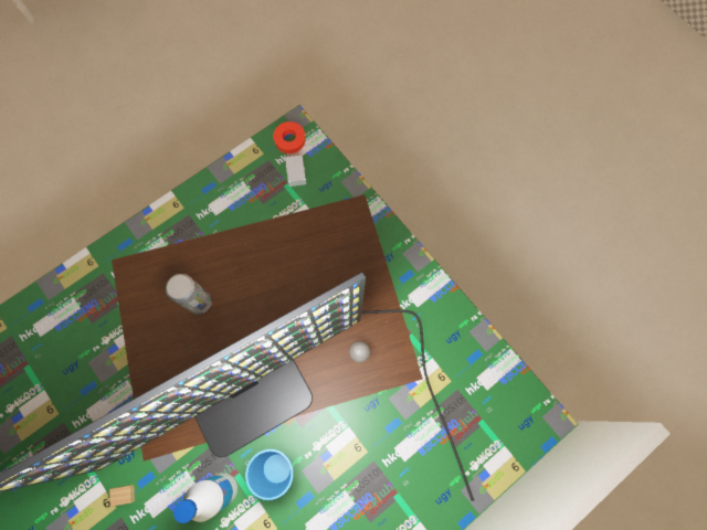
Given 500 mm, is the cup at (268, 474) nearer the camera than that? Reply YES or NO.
NO
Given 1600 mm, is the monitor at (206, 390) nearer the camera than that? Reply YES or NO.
YES
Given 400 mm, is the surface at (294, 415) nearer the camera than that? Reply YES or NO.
NO
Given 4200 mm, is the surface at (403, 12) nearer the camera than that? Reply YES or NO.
YES
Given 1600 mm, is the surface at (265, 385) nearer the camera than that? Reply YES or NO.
YES
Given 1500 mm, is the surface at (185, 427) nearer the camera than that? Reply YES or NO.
YES
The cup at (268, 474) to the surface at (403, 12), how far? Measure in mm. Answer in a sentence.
Going straight from the cup at (268, 474) to the surface at (403, 12) covers 1795 mm.
